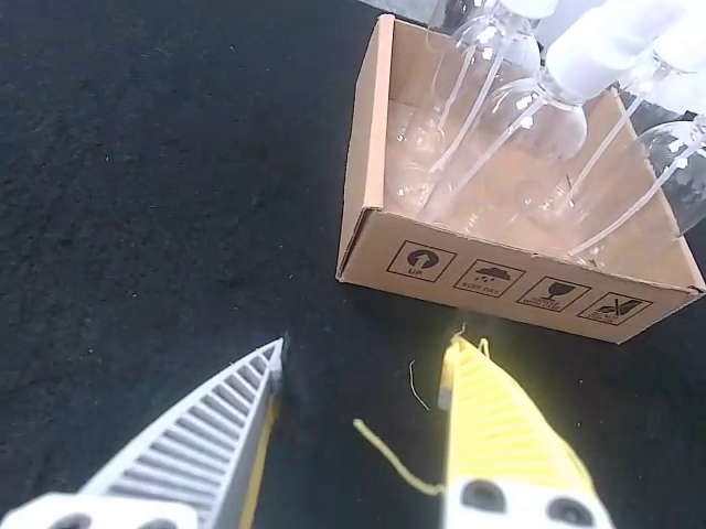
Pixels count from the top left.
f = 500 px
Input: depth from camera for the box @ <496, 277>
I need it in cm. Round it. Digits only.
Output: 21
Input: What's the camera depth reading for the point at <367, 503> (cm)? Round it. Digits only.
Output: 18
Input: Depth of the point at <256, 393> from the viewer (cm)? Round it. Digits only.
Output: 11
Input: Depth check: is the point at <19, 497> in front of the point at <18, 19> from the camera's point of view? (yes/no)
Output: yes
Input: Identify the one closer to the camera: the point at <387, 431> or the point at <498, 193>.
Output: point at <387, 431>
